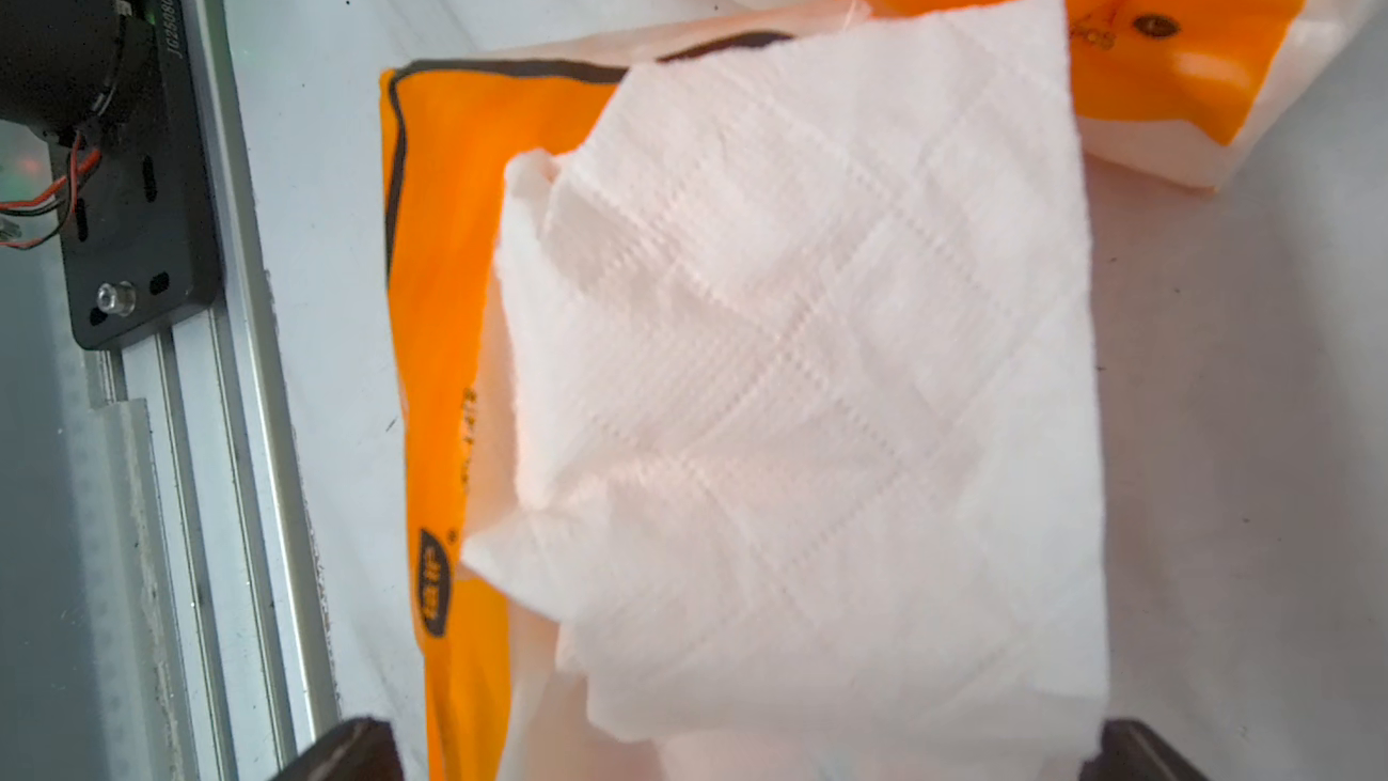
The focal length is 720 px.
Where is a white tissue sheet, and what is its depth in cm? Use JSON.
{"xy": [793, 512], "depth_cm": 8.1}
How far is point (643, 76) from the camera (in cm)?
9.0
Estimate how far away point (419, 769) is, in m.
0.211
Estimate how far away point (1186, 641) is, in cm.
14.3
